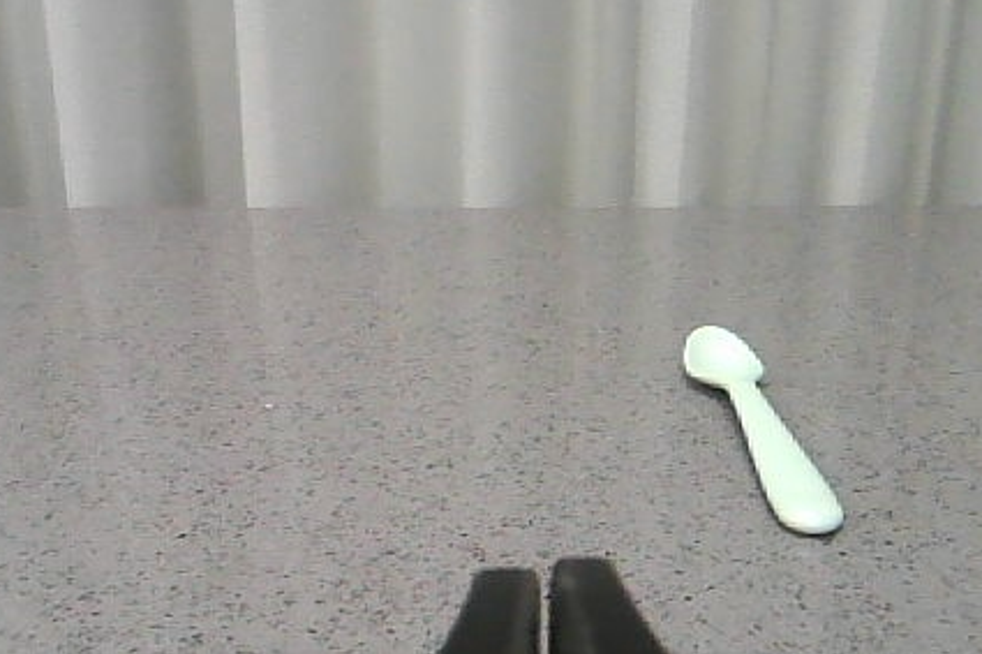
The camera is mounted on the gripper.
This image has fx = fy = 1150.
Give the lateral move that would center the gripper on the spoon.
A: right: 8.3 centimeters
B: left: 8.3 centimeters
A
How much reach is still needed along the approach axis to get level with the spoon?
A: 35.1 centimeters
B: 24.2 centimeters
A
